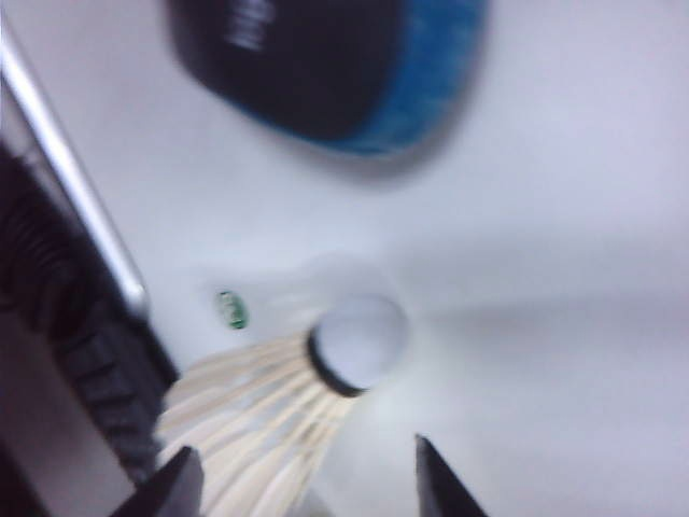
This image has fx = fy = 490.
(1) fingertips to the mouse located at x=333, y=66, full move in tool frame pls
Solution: 0.6 centimetres to the right / 6.8 centimetres up / 2.5 centimetres forward
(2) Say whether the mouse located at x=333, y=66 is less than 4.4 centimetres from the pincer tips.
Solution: No
